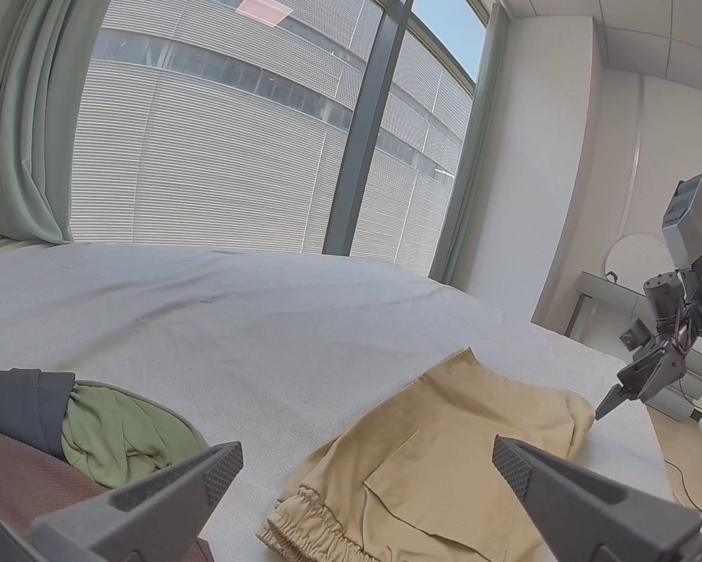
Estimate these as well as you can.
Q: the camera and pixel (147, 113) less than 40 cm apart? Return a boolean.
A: False
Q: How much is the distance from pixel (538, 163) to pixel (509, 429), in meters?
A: Roughly 2.113 m
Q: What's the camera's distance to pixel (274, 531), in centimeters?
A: Roughly 11.1 cm
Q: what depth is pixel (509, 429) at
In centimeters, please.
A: Roughly 29.4 cm
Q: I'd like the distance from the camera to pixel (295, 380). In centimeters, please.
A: Roughly 33.5 cm
